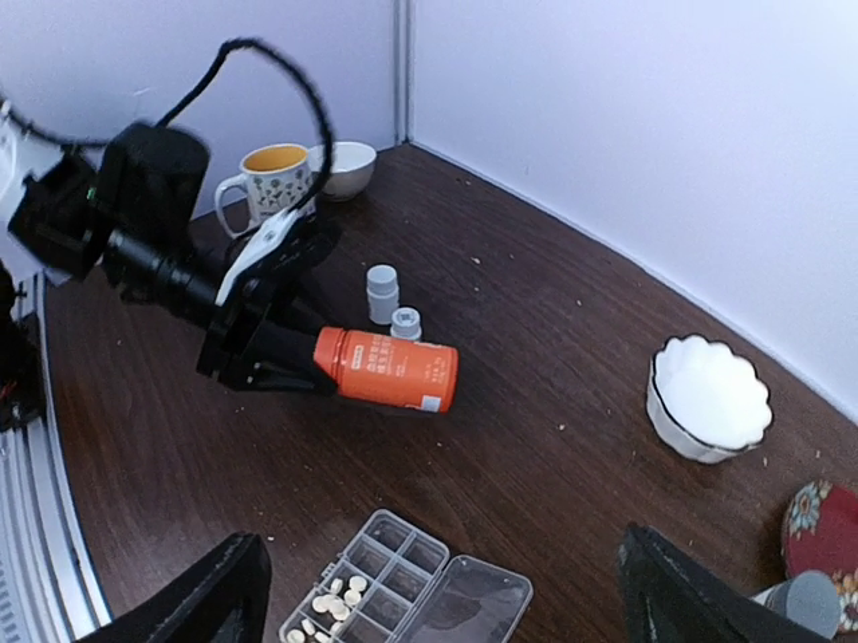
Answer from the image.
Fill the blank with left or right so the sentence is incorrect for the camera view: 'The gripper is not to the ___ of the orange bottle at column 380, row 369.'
right
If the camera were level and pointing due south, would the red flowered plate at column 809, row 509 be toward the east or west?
west
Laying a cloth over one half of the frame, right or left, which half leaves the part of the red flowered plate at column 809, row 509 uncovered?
left
